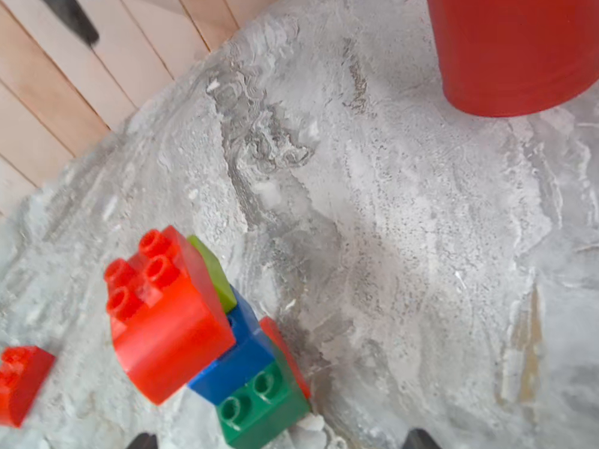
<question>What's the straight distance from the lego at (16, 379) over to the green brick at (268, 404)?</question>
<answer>0.230 meters</answer>
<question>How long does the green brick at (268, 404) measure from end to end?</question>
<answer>0.034 meters</answer>
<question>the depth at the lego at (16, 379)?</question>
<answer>0.288 meters</answer>
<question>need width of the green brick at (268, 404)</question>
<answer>0.023 meters</answer>
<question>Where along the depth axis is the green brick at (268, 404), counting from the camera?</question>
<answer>0.157 meters</answer>
